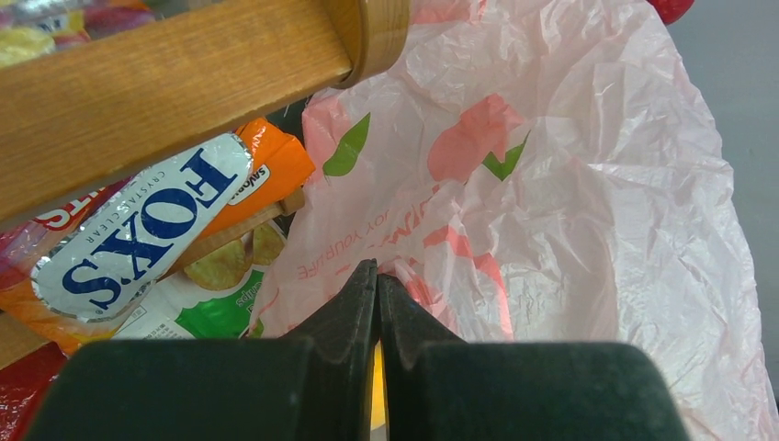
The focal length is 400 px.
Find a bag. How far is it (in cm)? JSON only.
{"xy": [523, 175], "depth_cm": 17.8}
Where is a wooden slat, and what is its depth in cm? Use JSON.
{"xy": [115, 103], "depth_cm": 6.2}
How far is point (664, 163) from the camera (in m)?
0.19
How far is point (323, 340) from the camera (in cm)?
7.8
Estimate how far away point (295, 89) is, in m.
0.07
